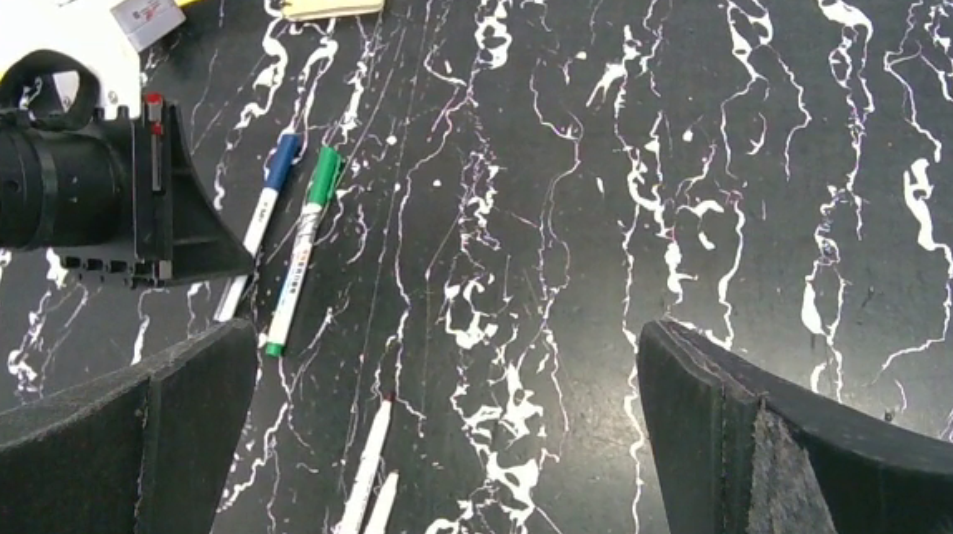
Along the line the hand is pointing, how far ahead of the fingertips does the blue pen at <289, 145> lie?
~26.3 cm
distance left right from fingers to the blue pen at <289, 145>?
left by 11.8 cm
